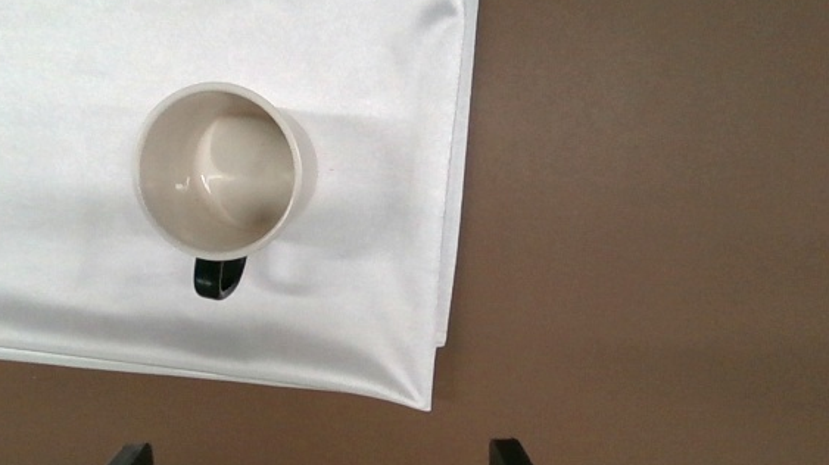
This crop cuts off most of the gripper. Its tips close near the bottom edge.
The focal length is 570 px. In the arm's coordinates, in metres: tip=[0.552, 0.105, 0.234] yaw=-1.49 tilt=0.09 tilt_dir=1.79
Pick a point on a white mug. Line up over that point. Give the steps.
White mug: pixel (220, 171)
Spot straight below the gripper: (372, 287)
Gap right in the picture ≈ -0.104 m
Gap up in the picture ≈ 0.080 m
Picture right, in the arm's axes = (cos(yaw), sin(yaw)) = (cos(-1.49), sin(-1.49)) = (0.081, -0.997)
Picture up, in the arm's axes = (-sin(yaw), cos(yaw)) = (0.997, 0.081)
Move = gap right × picture right + gap up × picture up = -0.104 × (0.081, -0.997) + 0.080 × (0.997, 0.081) = (0.071, 0.110) m
New position = tip + move = (0.552, 0.105) + (0.071, 0.110) = (0.623, 0.215) m
Distance to move = √(0.071² + 0.110²) = 0.131 m
Lined up before the move (within 0.02 m)? 0.131 ≥ 0.02, so no
